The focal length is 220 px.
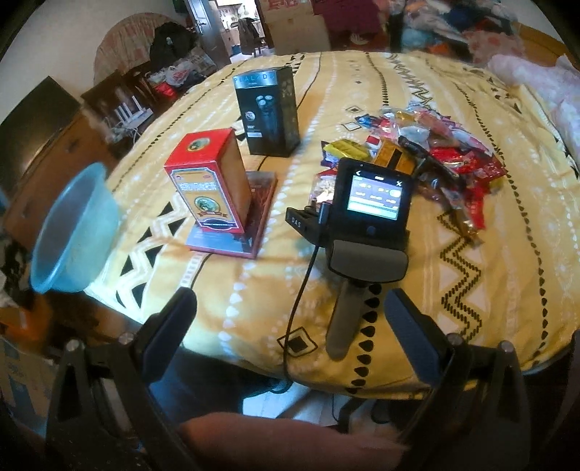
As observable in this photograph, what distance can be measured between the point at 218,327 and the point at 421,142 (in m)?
0.441

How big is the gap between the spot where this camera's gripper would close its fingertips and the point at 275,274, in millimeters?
177

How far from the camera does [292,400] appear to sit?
23.44 inches

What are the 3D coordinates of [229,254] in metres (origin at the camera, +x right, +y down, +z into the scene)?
(-0.088, 0.037, 0.333)

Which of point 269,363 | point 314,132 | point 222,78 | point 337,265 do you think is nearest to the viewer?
point 337,265

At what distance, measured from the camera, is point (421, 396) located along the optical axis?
0.189 metres

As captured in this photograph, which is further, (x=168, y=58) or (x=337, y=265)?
(x=168, y=58)

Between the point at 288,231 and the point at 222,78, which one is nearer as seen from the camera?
the point at 288,231

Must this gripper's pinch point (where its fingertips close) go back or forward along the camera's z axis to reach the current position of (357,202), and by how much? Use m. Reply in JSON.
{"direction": "forward", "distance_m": 0.086}

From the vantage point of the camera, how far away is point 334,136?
0.469m

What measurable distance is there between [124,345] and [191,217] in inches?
14.17

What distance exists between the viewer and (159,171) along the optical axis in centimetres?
53.0

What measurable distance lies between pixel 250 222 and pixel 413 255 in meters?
0.256

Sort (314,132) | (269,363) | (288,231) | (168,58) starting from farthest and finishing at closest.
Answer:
(168,58), (314,132), (288,231), (269,363)

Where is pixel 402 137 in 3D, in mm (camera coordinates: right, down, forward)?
(193, -156, 312)

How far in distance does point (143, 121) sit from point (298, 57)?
1201 mm

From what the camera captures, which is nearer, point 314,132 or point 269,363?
point 269,363

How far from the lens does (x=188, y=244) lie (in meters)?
0.345

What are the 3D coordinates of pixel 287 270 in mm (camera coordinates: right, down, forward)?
(1, 56, 306)

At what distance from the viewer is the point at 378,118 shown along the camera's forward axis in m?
0.473

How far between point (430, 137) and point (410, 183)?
0.219 metres

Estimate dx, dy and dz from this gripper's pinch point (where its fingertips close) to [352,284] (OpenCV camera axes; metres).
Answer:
(0.070, 0.021, 0.097)

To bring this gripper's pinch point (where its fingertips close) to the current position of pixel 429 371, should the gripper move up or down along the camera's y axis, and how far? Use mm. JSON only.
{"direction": "down", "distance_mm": 19}

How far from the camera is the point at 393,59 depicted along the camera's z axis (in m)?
0.789

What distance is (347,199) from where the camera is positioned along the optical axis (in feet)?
0.708

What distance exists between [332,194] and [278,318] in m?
0.203

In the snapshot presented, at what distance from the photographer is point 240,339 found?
25.9 centimetres
